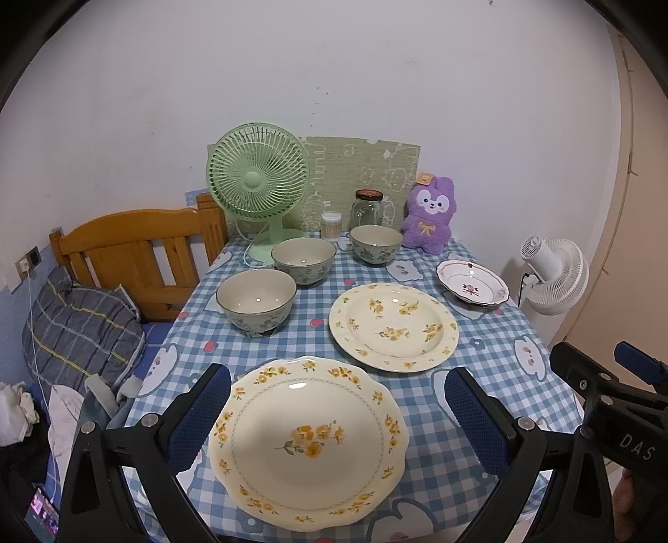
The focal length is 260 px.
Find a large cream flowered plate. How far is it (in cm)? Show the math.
Pixel: (390, 327)
Endpoints: (330, 310), (456, 344)
Size in the image = √((456 - 330)² + (344 - 310)²) = 131 px
Physical size ≈ 20.3 cm
Depth = focal length × physical size / size in the image = 260 × 20.3 / 131 = 40.3 cm
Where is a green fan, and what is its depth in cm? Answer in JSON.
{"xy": [258, 174], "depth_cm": 43.2}
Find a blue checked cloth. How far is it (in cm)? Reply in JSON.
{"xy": [444, 487], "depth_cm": 20.6}
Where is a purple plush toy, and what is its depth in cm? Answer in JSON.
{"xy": [432, 206], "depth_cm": 62.3}
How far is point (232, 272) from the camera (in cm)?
55.4
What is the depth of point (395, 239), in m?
0.595
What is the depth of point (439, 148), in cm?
61.3
